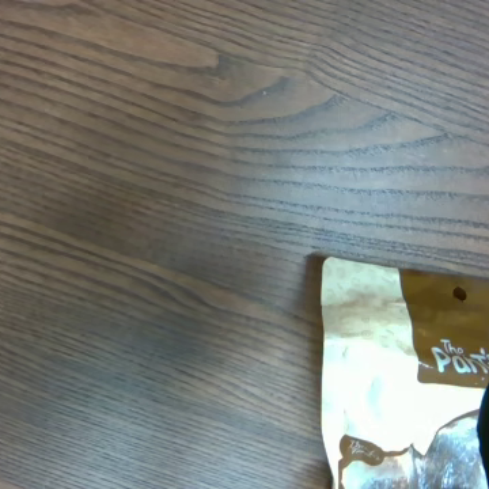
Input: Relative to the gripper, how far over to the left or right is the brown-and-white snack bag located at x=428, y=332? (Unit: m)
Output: I need to move sideways to line up with the brown-and-white snack bag located at x=428, y=332, and the move is 0.115 m right.
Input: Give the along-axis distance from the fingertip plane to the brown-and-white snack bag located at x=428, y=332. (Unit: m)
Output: Moving straight along its axis, the tool tip reaches the level of the brown-and-white snack bag located at x=428, y=332 after 0.126 m.
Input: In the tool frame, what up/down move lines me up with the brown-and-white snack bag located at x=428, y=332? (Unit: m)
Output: The up/down move of the end effector in its own frame that lines it up with the brown-and-white snack bag located at x=428, y=332 is 0.077 m down.
